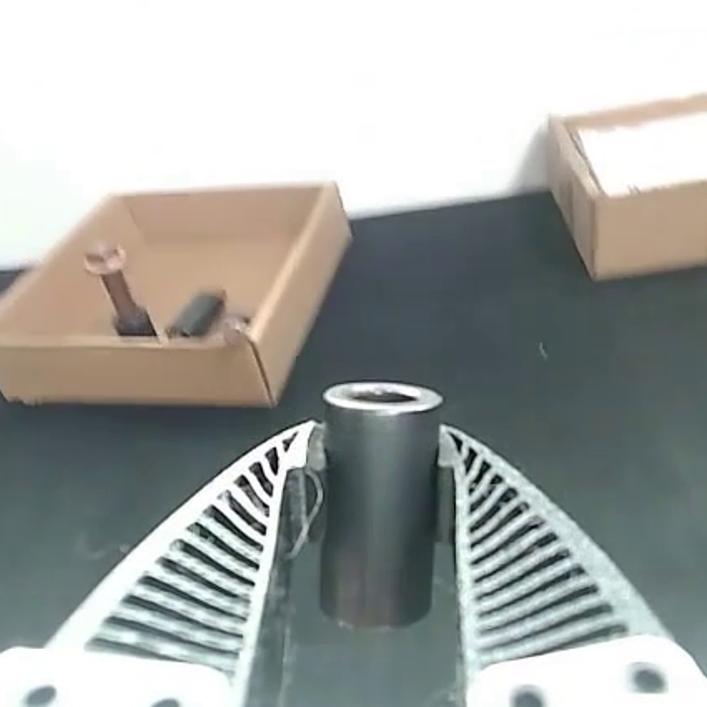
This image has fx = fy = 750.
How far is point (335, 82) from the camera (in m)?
0.461
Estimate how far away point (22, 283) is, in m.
0.405
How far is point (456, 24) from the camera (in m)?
0.448
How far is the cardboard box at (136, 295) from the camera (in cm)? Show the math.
Real size ≈ 16.8 cm
Endpoints: (2, 295), (325, 295)
Size in the image = 325 - 2 = 323 px
Depth = focal length × real size / size in the image = 750 × 16.8 / 323 = 39.0 cm
